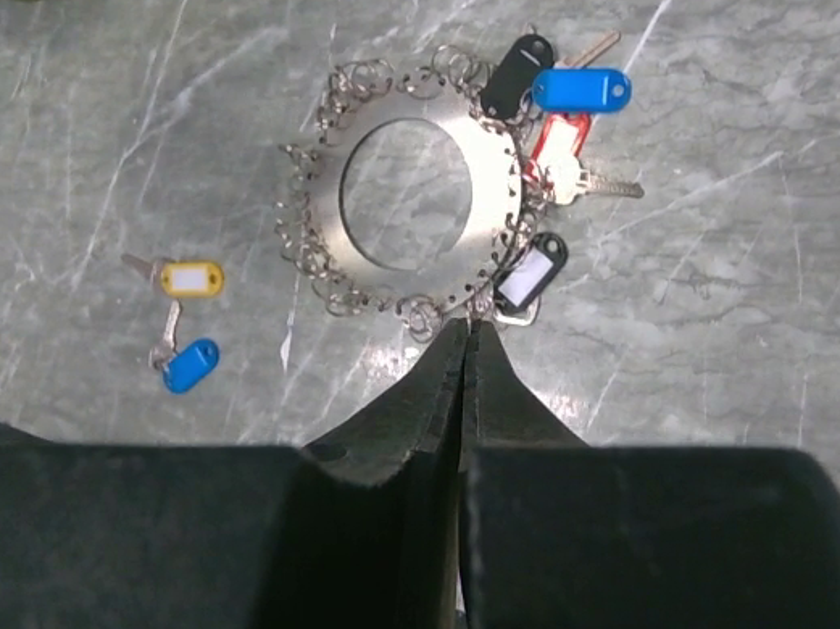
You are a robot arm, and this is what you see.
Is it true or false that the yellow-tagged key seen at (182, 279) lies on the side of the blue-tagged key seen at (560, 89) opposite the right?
true

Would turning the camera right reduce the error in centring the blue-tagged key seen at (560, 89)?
yes

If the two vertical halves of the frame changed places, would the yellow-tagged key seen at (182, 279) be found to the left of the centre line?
no

